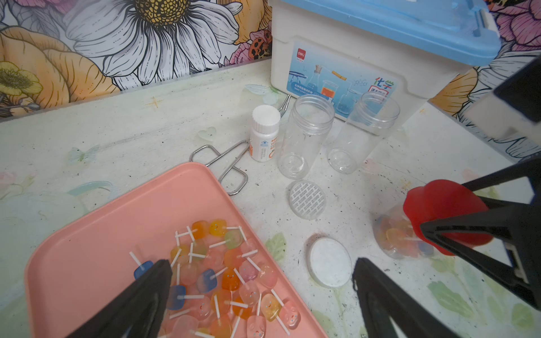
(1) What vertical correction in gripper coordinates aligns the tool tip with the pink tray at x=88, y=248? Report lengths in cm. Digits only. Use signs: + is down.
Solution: 10.3
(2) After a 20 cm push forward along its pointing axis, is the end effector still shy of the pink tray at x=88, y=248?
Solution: No.
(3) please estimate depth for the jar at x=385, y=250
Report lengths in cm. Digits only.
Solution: 25.9
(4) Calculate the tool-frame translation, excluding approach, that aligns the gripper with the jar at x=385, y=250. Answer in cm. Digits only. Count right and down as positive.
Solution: [16.4, 12.8]
